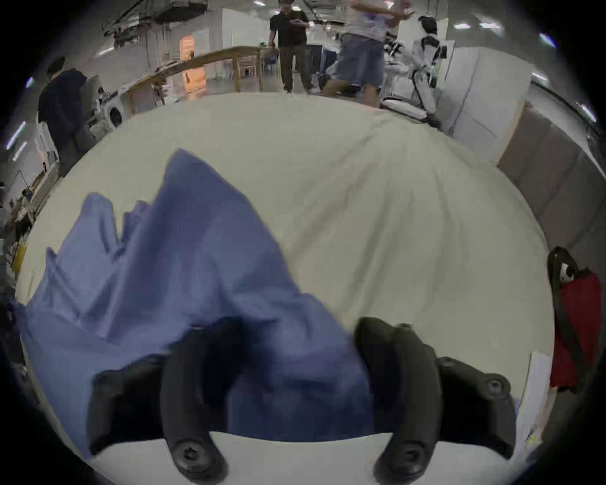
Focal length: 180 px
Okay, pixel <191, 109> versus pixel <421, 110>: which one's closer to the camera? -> pixel <191, 109>
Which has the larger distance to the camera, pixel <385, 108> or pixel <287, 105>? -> pixel <385, 108>
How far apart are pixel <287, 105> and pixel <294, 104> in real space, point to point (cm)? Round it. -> 3
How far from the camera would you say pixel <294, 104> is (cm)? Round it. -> 36
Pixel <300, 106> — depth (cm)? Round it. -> 35
